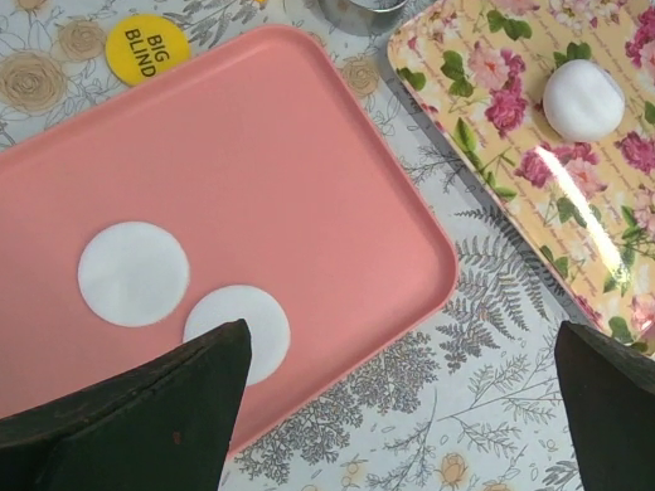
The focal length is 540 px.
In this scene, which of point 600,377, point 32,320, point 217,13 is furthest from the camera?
point 217,13

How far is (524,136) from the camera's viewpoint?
1.265 ft

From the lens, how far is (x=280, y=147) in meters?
0.370

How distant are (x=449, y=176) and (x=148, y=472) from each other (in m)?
0.320

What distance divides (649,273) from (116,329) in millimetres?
370

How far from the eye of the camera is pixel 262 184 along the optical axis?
0.364 m

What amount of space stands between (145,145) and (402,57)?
7.20 inches

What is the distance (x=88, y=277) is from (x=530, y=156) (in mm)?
304

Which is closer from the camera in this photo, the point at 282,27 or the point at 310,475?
the point at 310,475

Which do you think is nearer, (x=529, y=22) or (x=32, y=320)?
(x=32, y=320)

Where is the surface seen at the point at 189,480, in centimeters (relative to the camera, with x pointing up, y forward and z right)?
(-4.7, 11.2, -2.7)

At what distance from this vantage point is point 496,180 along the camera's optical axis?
380 mm

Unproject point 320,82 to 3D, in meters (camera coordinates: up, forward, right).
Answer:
(0.111, 0.380, -0.003)

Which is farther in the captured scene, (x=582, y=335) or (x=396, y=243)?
(x=396, y=243)

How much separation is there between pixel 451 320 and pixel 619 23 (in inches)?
11.00

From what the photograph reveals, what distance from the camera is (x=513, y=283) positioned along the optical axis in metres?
0.372

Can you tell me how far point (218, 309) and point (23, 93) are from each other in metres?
0.177

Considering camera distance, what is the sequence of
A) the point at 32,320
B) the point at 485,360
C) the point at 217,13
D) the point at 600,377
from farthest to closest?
1. the point at 217,13
2. the point at 485,360
3. the point at 32,320
4. the point at 600,377

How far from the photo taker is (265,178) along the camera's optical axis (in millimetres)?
365

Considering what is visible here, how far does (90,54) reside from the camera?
37.2 centimetres

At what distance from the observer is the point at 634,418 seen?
8.8cm

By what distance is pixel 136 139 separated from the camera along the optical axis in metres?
0.361

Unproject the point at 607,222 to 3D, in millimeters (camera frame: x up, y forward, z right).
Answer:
(18, 381, 210)
